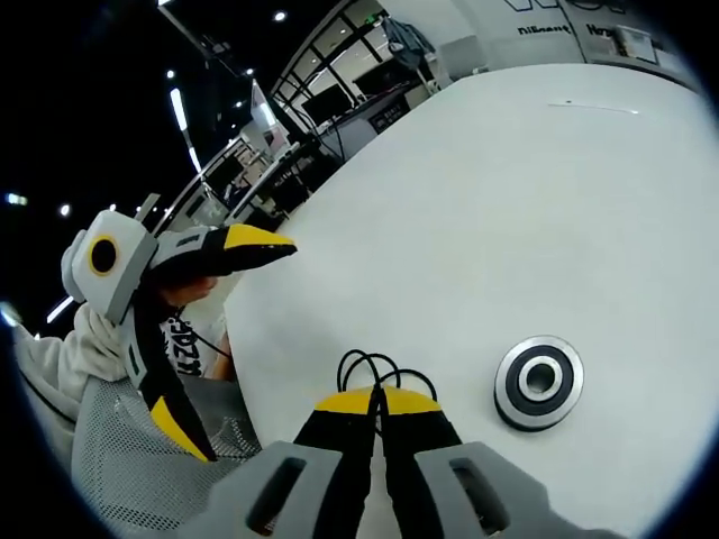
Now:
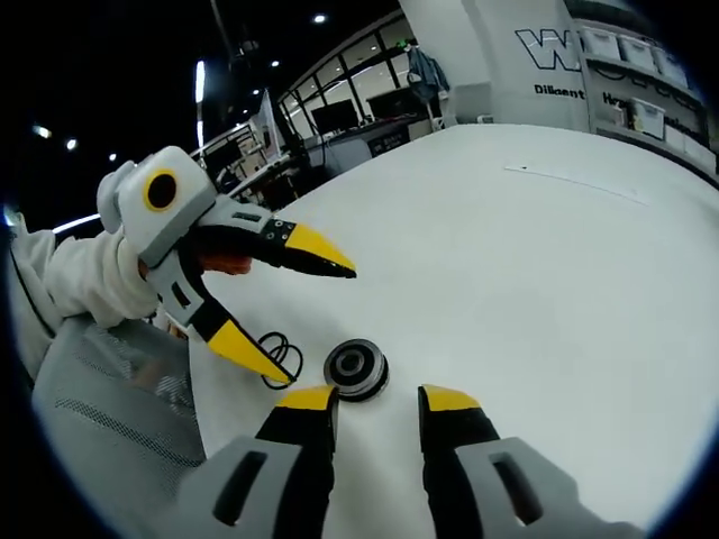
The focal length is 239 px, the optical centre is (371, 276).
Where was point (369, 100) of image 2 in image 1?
[355, 81]
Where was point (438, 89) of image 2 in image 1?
[424, 52]
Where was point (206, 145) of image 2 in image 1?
[204, 169]
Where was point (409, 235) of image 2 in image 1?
[498, 187]
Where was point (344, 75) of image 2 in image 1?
[322, 64]
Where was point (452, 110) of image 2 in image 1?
[443, 70]
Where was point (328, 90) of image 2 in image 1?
[310, 83]
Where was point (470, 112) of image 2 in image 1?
[462, 68]
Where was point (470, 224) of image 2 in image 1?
[559, 164]
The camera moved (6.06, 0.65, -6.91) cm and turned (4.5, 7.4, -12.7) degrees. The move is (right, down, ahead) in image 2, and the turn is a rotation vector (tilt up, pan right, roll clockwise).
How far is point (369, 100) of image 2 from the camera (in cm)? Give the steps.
In image 1: (355, 81)
Lens distortion: too large to triangulate
Estimated depth: about 271.0 cm
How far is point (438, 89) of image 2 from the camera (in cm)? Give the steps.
In image 1: (424, 52)
Lens distortion: too large to triangulate
Estimated depth: about 169.1 cm
